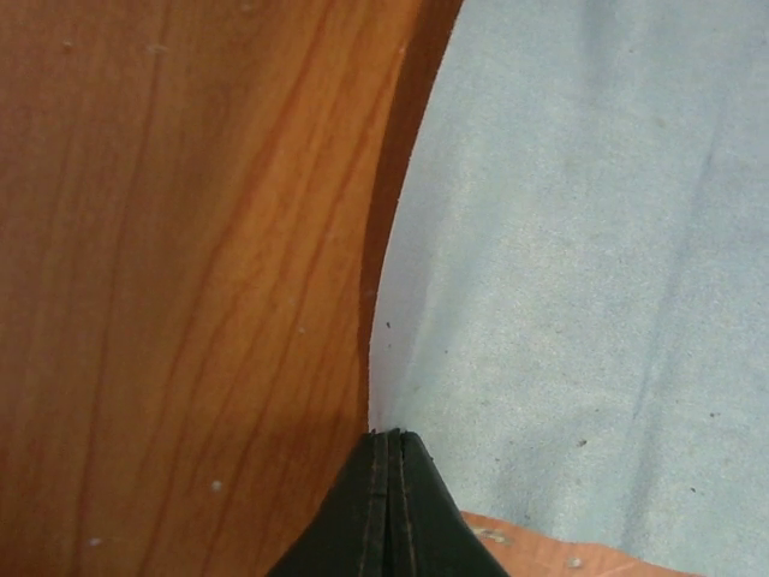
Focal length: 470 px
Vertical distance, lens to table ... 100 mm
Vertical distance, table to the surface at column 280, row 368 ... 0 mm
